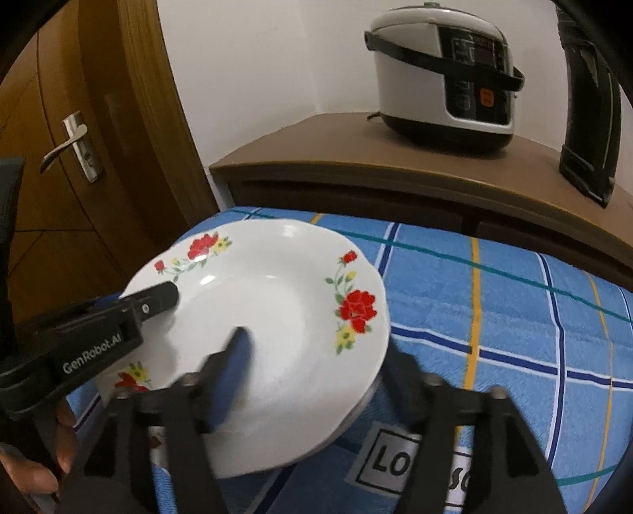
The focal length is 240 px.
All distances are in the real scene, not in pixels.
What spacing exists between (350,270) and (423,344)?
6.5 centimetres

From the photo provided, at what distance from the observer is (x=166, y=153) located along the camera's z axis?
10.41 inches

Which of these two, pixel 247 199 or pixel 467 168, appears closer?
pixel 467 168

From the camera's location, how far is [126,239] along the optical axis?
1.342 ft

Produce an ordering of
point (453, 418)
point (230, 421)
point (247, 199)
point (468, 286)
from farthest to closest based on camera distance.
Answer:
point (247, 199) > point (468, 286) > point (230, 421) > point (453, 418)

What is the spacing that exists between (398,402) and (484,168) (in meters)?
0.266

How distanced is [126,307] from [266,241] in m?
0.110

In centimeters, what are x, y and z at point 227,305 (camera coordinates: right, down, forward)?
(-5.5, 2.4, 15.8)

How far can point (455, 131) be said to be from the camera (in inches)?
8.24

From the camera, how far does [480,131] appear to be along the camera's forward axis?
0.638ft

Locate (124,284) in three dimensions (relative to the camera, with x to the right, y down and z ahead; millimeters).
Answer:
(-409, 32, 424)

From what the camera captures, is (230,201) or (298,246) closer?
(298,246)

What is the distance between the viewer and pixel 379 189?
247mm

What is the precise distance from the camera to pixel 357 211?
27.8cm

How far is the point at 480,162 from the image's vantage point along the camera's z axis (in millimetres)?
214

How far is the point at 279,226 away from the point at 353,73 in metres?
0.551

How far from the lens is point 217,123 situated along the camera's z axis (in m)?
0.323

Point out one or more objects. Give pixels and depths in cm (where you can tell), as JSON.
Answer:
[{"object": "white rice cooker", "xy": [443, 75]}, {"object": "brown cabinet", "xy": [356, 166], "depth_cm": 24.0}, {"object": "blue checked cloth", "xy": [495, 316], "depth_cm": 13.0}, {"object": "black appliance", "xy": [590, 119]}]
